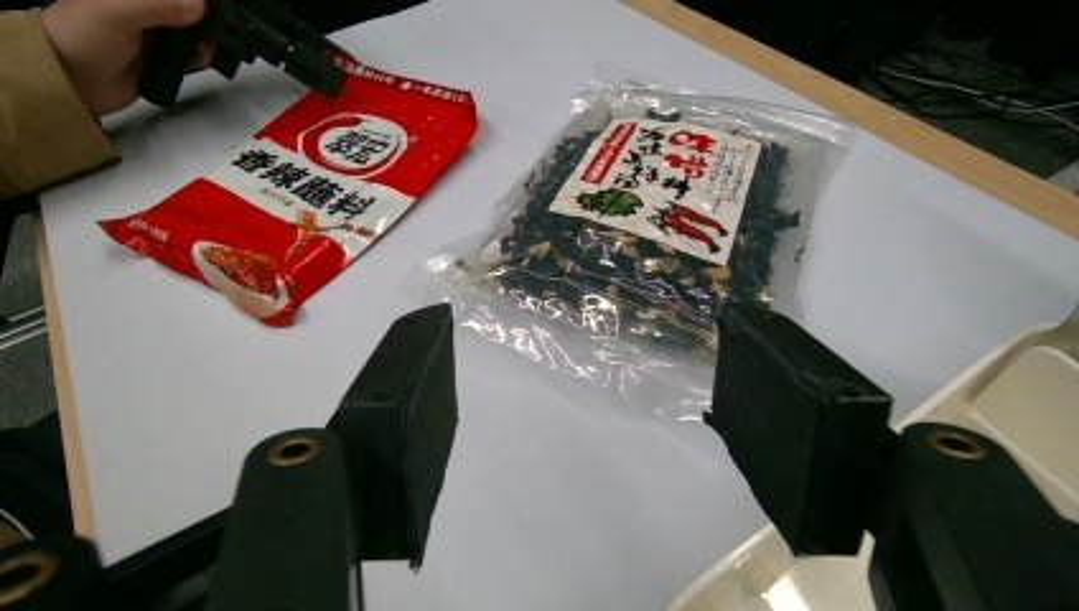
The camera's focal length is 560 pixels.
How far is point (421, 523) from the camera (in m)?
0.074
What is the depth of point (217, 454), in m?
0.257
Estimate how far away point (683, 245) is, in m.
0.291
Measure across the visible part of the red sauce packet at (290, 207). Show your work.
Actual size ≈ 21.8 cm
Edge pixels: (191, 276), (459, 91)
Apparent size = √((459 - 191)² + (276 - 91)²) = 326 px
